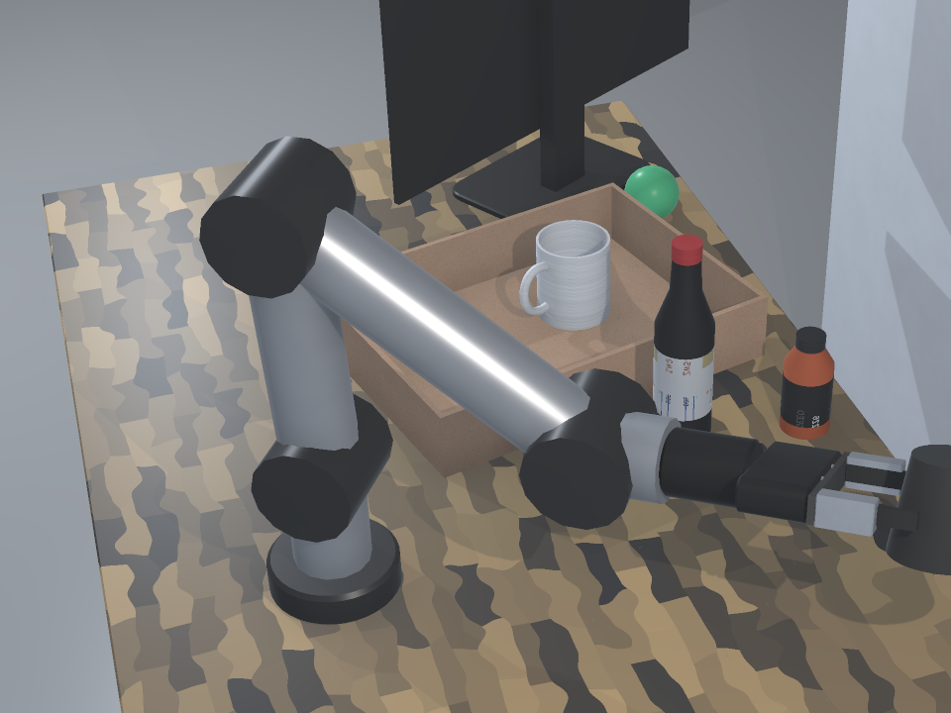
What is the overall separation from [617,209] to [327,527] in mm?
714

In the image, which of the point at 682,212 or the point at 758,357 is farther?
the point at 682,212

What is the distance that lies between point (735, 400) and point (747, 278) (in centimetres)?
24.2

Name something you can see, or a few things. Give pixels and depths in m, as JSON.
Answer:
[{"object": "mug", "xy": [571, 275], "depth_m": 2.004}, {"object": "monitor", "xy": [513, 90], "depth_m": 2.194}]

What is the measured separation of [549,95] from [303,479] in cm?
80.0

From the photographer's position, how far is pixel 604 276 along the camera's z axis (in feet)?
6.645

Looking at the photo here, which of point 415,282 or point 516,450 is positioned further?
point 516,450

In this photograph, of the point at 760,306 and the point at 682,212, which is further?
the point at 682,212

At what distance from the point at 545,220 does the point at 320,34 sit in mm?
2361

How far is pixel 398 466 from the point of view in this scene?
6.094 ft

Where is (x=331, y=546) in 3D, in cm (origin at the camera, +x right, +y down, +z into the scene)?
(-13.0, 17.1, 164.6)

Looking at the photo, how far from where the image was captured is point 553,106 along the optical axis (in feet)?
7.292

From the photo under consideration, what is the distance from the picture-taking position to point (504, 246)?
212.5cm

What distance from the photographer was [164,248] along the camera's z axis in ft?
7.327

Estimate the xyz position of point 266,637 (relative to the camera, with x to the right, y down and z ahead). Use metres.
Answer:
(-0.189, 0.255, 1.659)

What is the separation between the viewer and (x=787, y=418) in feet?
6.121

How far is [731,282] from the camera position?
6.551ft

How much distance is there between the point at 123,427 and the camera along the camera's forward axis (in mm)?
1932
